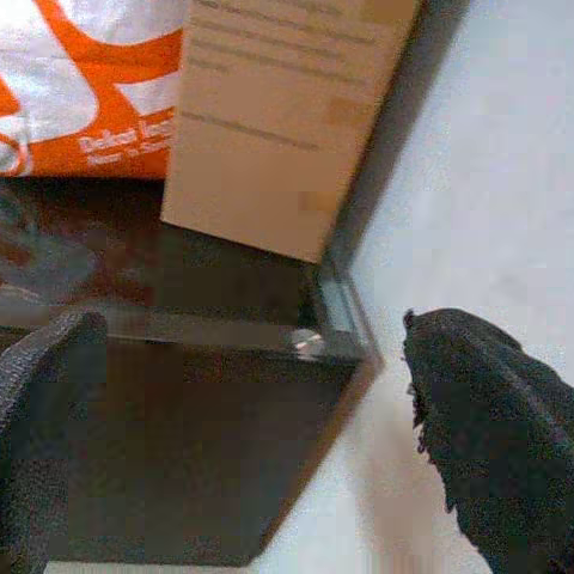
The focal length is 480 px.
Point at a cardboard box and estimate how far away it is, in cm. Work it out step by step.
Position in the image: (286, 78)
Endpoints: (182, 81), (369, 132)
Span in pixels = sqrt((369 - 182)^2 + (132 - 81)^2) = 194 px
Actual span ≈ 16.8 cm
Distance = focal length * actual span / span in pixels = 480 * 16.8 / 194 = 41.6 cm
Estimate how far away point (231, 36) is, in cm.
39.1
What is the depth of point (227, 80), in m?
0.412
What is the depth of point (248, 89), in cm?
41.2
